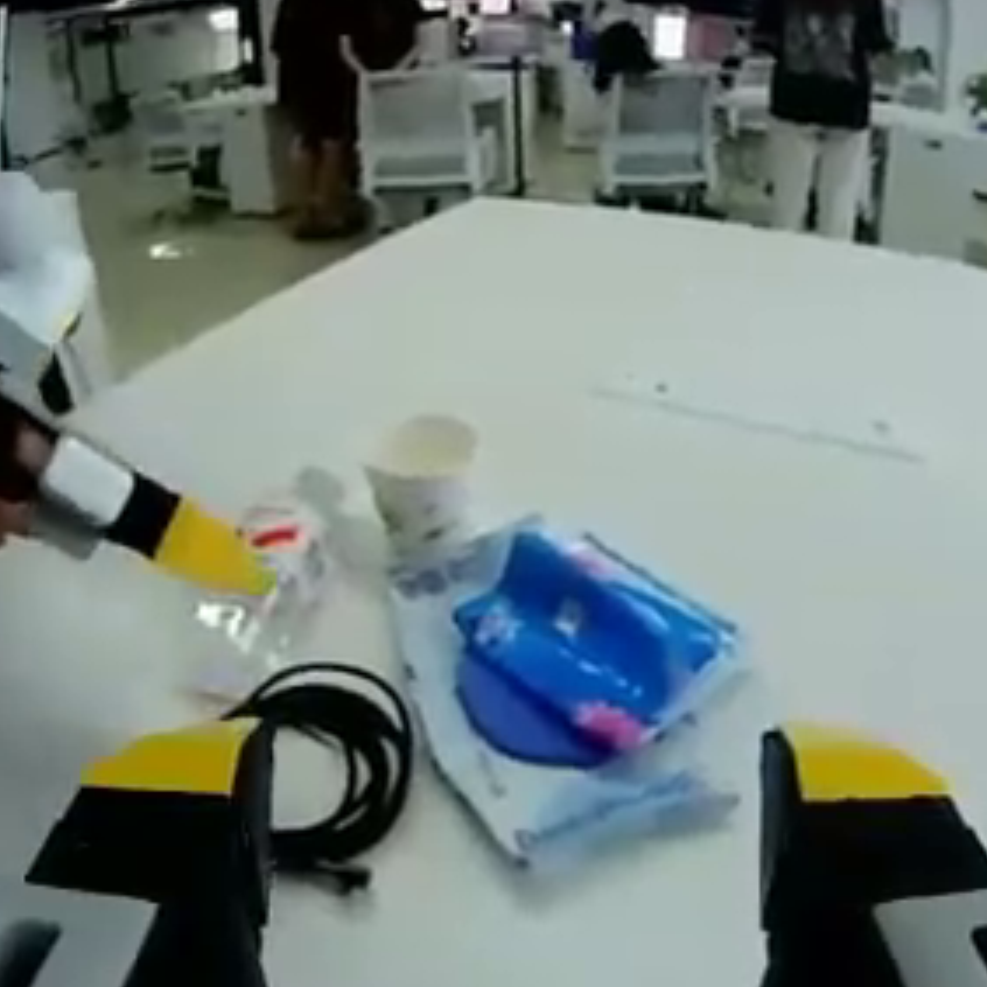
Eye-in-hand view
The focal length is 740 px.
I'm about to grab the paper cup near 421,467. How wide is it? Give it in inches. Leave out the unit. 2.2
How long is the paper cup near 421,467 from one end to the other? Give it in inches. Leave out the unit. 3.4
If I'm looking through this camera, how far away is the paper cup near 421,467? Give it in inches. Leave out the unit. 17.4
